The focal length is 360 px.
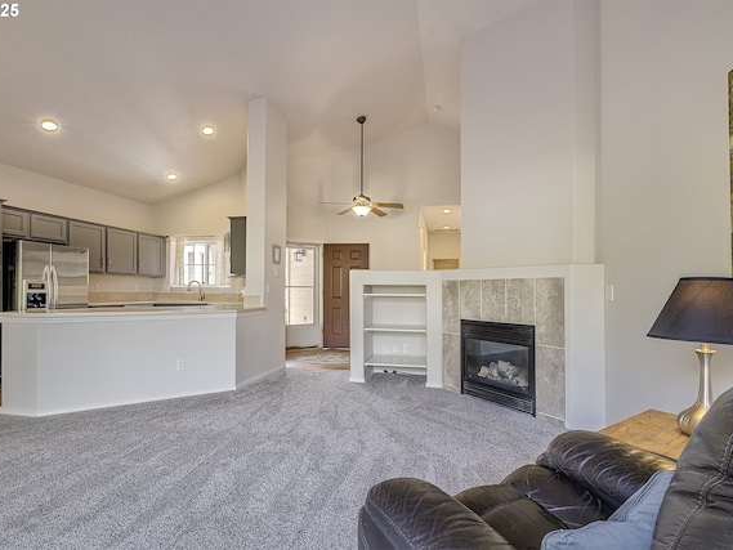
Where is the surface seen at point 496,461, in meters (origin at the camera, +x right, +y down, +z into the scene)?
(0.87, 1.24, 2.40)

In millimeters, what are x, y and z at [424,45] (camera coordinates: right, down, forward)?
(700, -2747, 4356)

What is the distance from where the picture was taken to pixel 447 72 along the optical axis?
484 cm

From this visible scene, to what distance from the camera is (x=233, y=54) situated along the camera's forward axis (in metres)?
3.87

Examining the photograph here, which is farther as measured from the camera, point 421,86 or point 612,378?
point 421,86

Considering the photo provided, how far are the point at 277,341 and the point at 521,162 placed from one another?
377 centimetres

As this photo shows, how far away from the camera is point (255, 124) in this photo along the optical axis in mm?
4709

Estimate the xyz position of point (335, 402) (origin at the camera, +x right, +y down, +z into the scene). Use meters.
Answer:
(-0.31, 1.30, 3.71)

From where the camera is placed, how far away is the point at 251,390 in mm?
4077

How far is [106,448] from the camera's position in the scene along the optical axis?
264 centimetres

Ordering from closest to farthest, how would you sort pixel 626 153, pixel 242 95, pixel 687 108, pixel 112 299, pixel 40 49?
pixel 687 108
pixel 626 153
pixel 40 49
pixel 242 95
pixel 112 299

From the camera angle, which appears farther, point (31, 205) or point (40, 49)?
point (31, 205)

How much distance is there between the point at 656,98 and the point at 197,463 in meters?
3.83

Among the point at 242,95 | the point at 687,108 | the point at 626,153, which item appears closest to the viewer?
the point at 687,108

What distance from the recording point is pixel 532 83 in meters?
3.49

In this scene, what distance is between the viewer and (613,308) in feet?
9.10

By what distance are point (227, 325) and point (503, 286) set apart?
2946 millimetres

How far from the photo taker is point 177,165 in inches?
232

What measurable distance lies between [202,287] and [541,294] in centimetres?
594

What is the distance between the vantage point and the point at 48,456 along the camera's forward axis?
99.6 inches

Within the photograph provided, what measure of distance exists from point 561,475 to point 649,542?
0.69 m

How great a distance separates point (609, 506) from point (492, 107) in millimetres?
3706

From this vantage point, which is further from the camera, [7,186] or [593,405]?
[7,186]
